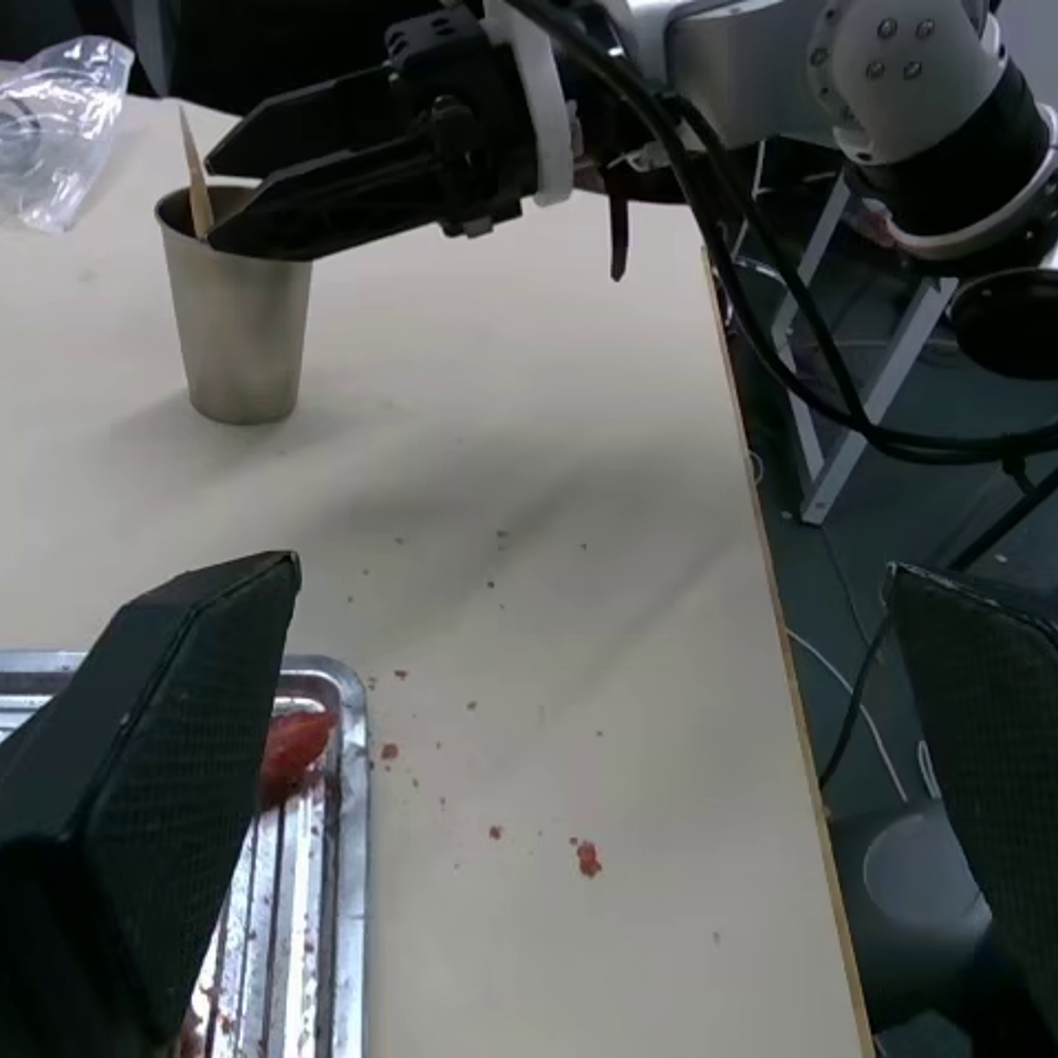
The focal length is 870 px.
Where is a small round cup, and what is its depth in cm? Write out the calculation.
Pixel: (241, 329)
Opposite edges: (174, 316), (308, 292)
Size in the image = √((308 − 174)² + (316 − 292)²) = 136 px
Physical size ≈ 5.5 cm
Depth = focal length × physical size / size in the image = 870 × 5.5 / 136 = 35.2 cm
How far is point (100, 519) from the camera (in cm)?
31.0
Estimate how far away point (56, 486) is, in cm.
31.9
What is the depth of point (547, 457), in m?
0.39
